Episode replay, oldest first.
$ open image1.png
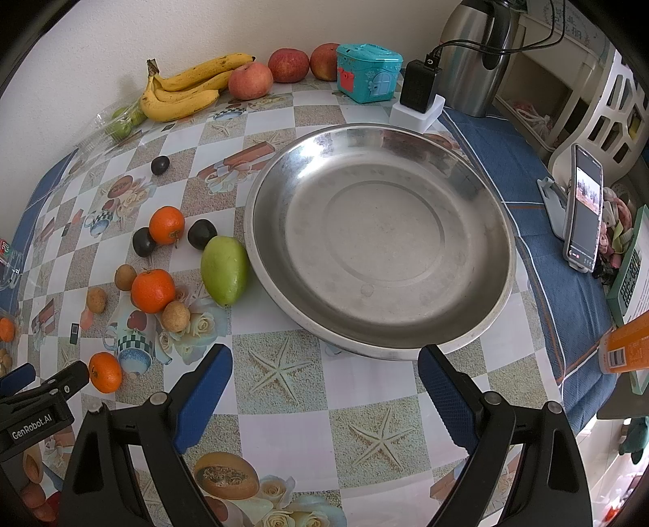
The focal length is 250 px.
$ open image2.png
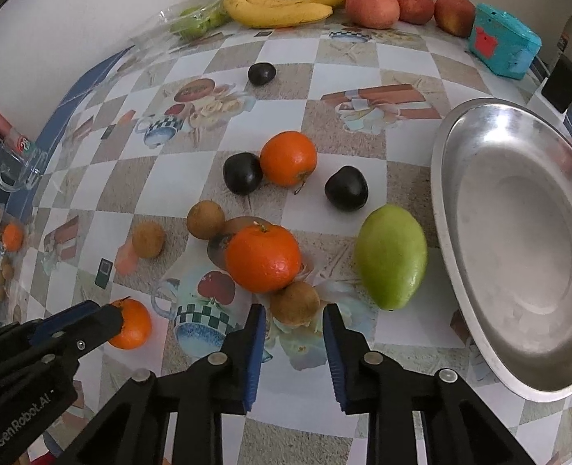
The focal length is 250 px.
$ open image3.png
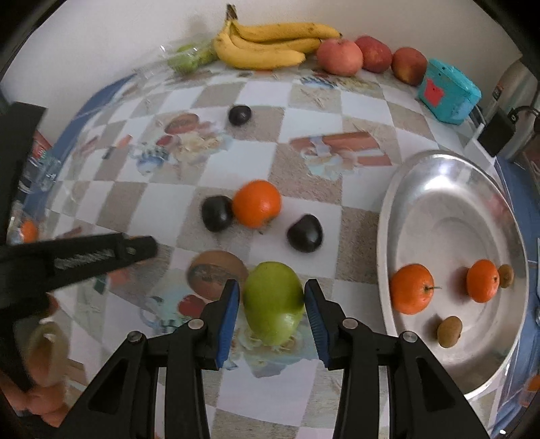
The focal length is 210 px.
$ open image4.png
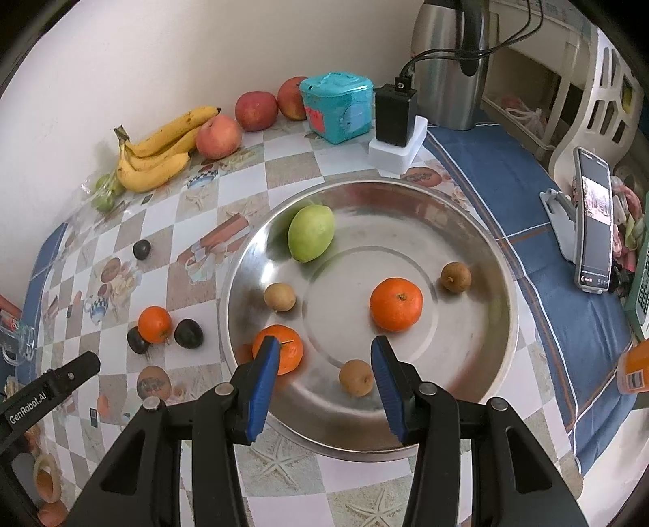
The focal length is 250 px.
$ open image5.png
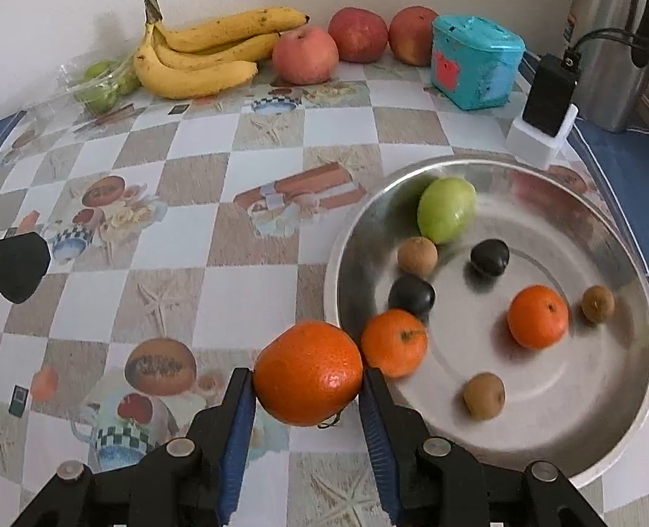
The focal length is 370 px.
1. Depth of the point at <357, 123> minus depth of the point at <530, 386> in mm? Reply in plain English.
by 135 mm
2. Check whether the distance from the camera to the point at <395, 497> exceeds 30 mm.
Yes.
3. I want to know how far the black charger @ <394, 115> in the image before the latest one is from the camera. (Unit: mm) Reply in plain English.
Depth: 209 mm.
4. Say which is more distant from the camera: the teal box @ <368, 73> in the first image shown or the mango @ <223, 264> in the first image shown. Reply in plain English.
The teal box.
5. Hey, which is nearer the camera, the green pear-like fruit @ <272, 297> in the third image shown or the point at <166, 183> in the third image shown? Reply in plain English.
The green pear-like fruit @ <272, 297> in the third image shown.
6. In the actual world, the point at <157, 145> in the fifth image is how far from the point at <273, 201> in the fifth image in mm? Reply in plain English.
roughly 157 mm
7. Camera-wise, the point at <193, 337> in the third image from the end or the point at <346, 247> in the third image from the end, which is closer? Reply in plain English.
That would be the point at <193, 337> in the third image from the end.
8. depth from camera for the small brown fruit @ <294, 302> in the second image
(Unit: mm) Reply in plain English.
Roughly 125 mm.
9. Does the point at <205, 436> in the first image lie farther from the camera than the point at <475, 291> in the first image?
No.
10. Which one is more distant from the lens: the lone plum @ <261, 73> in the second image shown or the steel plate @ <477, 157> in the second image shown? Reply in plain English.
Looks like the lone plum.
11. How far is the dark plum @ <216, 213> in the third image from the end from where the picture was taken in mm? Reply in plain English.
Roughly 150 mm from the viewpoint.
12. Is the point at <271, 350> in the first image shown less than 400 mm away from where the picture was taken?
Yes.
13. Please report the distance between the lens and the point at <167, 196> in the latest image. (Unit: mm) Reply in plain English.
It's about 297 mm away.
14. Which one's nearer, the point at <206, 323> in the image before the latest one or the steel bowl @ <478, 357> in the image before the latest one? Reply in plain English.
Looks like the steel bowl @ <478, 357> in the image before the latest one.
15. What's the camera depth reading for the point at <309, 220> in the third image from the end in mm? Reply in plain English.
The point at <309, 220> in the third image from the end sits about 141 mm away.
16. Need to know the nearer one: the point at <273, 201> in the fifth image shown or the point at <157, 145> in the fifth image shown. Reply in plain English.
It's the point at <273, 201> in the fifth image shown.
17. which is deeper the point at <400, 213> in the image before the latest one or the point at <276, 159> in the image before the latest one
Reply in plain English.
The point at <276, 159> in the image before the latest one sits farther back.
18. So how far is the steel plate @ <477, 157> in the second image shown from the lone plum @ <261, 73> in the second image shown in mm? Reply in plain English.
They're about 201 mm apart.
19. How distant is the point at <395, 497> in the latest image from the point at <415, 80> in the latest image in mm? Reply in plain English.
approx 416 mm
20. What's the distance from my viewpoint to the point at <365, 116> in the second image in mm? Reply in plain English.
I'd estimate 182 mm.
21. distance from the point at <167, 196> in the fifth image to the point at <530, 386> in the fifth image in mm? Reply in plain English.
About 313 mm apart.
